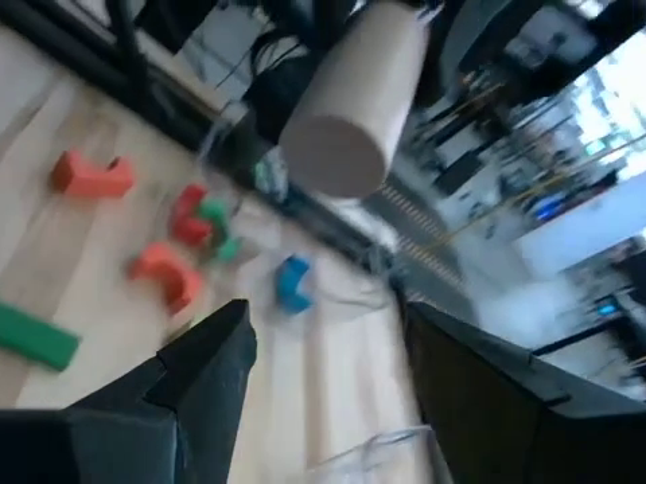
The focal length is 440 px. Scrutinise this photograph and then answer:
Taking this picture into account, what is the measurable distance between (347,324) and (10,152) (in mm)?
443

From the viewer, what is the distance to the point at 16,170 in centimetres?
34.7

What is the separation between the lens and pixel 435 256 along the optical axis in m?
3.765

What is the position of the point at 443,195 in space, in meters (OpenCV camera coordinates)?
(1.346, -0.523, 5.007)

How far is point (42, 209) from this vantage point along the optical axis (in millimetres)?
347

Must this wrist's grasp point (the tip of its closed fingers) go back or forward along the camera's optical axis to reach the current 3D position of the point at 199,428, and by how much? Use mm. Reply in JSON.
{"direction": "back", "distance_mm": 48}

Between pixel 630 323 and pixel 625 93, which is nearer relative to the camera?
pixel 630 323

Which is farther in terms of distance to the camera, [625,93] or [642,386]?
[625,93]

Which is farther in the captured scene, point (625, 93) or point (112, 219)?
point (625, 93)

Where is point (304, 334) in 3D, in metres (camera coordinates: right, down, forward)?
(-0.023, 0.112, 0.527)

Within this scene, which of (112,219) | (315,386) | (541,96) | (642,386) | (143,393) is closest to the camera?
(143,393)

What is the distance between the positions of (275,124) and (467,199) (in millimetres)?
5238

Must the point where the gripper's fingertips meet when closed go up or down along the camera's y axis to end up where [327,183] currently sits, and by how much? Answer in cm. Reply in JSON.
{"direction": "up", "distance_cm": 3.5}

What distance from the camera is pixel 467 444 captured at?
7.8 centimetres

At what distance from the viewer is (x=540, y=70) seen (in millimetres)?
211

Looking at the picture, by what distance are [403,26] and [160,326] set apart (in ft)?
1.079

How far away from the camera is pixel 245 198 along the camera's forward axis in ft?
1.917

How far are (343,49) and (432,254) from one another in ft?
12.206

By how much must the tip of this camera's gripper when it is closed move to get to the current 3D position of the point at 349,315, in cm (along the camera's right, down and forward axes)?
(3.4, 8.5, 51.5)

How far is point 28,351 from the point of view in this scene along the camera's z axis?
273mm

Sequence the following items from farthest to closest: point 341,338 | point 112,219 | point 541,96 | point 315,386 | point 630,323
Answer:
point 630,323, point 341,338, point 315,386, point 112,219, point 541,96

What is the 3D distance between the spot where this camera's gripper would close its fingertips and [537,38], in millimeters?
166

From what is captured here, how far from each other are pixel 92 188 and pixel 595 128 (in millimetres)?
5495

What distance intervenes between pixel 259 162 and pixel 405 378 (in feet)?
1.248

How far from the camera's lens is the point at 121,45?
1.454ft

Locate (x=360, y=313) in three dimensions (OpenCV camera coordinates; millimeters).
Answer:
(54, 107, 650)

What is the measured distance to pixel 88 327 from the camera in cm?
32.5
